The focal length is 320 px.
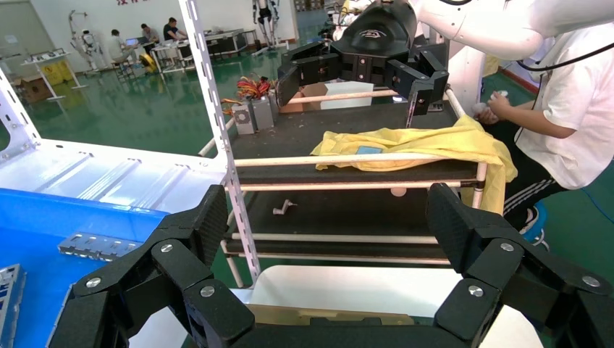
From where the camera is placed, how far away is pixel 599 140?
1011 mm

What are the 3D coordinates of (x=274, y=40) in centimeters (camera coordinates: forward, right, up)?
(626.4, -67.3, 272.8)

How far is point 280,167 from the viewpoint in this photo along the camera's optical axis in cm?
129.8

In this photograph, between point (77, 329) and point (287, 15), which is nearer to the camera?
point (77, 329)

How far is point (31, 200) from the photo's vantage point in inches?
18.39

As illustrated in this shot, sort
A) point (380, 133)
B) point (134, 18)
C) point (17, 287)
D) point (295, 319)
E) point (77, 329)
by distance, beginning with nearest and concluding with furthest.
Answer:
point (77, 329) < point (17, 287) < point (295, 319) < point (380, 133) < point (134, 18)

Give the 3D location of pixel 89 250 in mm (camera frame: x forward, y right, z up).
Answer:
(454, -317, -106)

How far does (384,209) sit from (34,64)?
21.449 feet

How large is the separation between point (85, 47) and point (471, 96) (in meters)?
6.92

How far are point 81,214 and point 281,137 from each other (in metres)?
1.10

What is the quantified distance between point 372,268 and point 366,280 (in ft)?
0.14

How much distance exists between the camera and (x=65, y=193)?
596mm

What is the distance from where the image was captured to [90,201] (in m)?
0.46

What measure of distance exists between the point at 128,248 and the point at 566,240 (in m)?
2.03

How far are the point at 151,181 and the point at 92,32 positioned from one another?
7027 mm

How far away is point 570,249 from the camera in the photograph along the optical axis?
62.76 inches

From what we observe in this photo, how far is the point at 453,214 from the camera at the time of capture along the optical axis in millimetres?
129

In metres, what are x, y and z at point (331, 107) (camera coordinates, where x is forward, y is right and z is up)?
(1.838, 0.137, 0.409)

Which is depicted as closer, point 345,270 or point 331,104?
point 345,270

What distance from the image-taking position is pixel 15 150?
0.69 meters

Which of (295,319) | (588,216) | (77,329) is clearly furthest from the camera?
(588,216)

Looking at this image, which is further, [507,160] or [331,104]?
[331,104]

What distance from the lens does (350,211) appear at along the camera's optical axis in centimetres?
157.8
